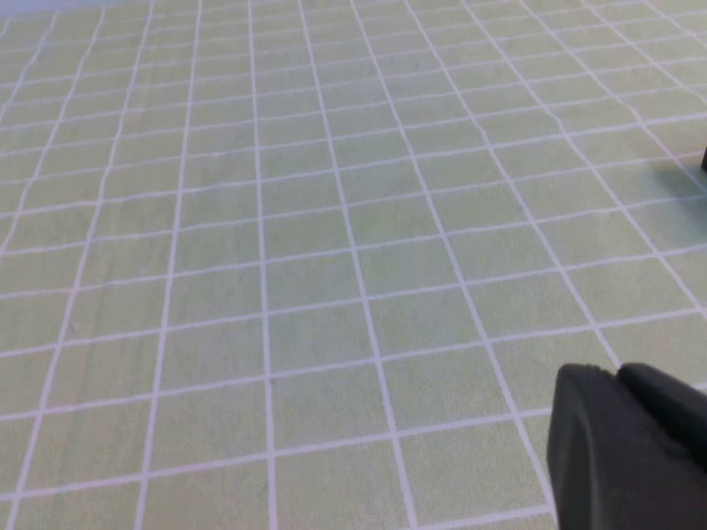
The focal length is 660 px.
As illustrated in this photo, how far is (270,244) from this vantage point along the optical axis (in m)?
0.38

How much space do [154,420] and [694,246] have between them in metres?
0.27

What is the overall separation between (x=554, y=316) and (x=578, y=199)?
0.10 metres

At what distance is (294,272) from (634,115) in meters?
0.26

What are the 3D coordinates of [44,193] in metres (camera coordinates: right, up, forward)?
(-0.200, 0.053, 0.441)

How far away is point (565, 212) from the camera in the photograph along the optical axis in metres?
0.37

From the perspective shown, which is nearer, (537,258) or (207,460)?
(207,460)

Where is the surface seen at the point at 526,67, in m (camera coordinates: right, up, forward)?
(0.137, 0.160, 0.521)

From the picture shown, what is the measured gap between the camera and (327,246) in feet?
1.22

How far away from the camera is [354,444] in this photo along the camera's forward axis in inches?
10.58

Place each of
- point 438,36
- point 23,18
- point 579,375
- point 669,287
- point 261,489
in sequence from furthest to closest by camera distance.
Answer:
point 23,18 → point 438,36 → point 669,287 → point 261,489 → point 579,375

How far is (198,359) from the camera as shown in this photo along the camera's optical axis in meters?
0.31

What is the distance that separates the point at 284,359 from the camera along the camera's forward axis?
309mm

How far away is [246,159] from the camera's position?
45.3 centimetres

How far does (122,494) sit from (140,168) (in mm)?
256

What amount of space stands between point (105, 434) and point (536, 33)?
18.64 inches

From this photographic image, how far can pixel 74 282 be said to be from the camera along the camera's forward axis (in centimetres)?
36.7

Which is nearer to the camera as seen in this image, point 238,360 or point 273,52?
point 238,360

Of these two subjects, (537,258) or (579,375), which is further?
(537,258)

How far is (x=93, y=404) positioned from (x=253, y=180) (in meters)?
0.19

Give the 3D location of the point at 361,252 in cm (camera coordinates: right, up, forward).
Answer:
(0.7, 1.2, 36.5)

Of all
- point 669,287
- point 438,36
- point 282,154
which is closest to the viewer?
point 669,287

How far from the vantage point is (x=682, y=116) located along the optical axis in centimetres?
44.0
